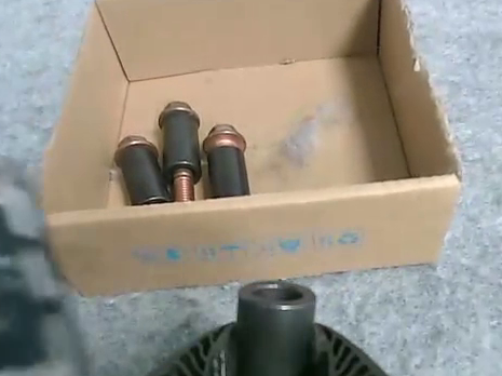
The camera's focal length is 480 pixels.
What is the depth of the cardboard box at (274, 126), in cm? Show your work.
Physical size ≈ 15.4 cm
Edge pixels: (47, 147), (442, 112)
Size in the image = √((442 − 47)² + (147 − 112)²) = 397 px
Depth = focal length × physical size / size in the image = 480 × 15.4 / 397 = 18.6 cm
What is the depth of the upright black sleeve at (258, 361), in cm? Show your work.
Physical size ≈ 2.2 cm
Edge pixels: (225, 360), (314, 363)
Size in the image = √((314 − 225)² + (363 − 360)²) = 89 px
Depth = focal length × physical size / size in the image = 480 × 2.2 / 89 = 11.9 cm
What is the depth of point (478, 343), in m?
0.18
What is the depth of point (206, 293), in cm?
20.3
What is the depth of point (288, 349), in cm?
11.5
